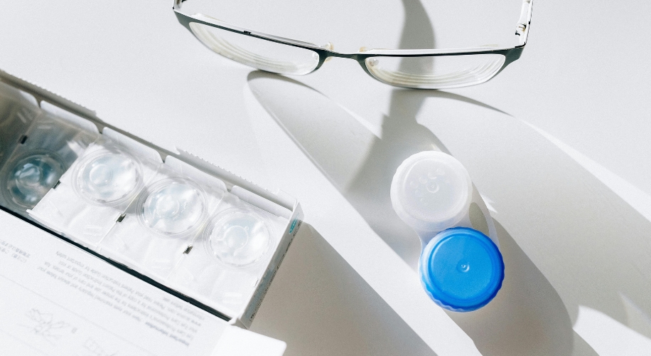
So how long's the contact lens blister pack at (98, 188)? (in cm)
4.4
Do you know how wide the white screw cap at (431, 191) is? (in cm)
2.9
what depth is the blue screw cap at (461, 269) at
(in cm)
24.1
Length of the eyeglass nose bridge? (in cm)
2.2
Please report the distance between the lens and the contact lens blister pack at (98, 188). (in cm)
25.4
